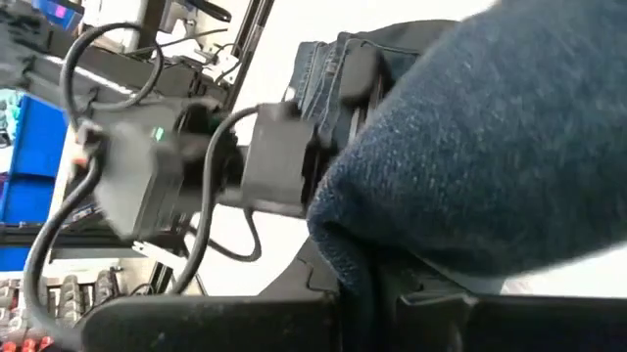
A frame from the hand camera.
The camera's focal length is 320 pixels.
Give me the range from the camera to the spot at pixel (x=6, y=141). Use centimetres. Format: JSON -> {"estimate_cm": 175.6}
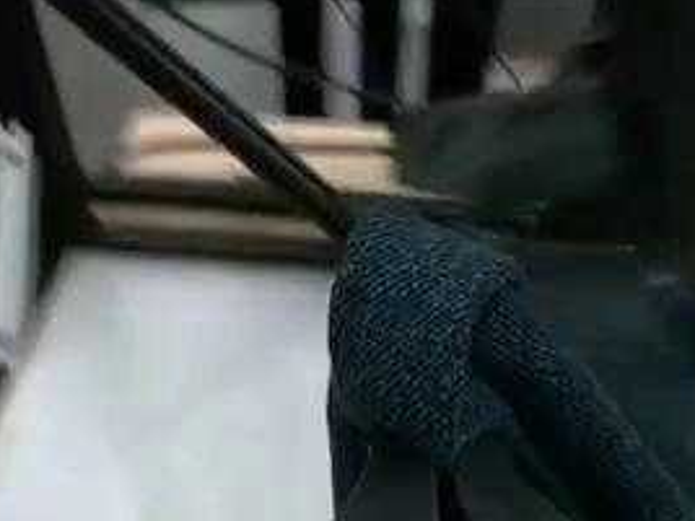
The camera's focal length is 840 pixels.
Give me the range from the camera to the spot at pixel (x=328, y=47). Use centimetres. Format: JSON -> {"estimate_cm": 86.3}
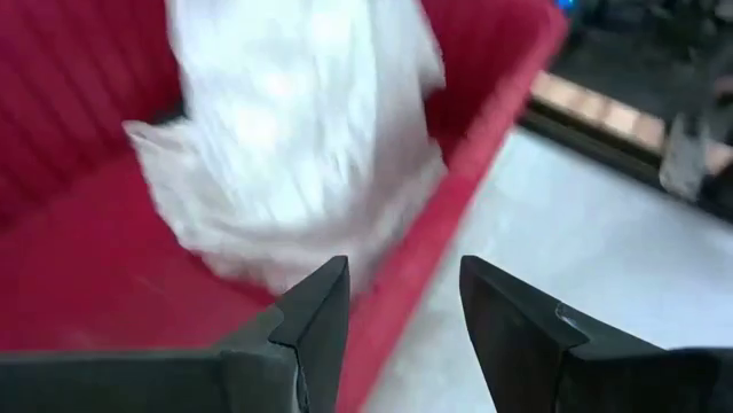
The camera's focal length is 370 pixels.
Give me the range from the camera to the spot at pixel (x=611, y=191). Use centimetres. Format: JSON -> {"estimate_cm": 55.2}
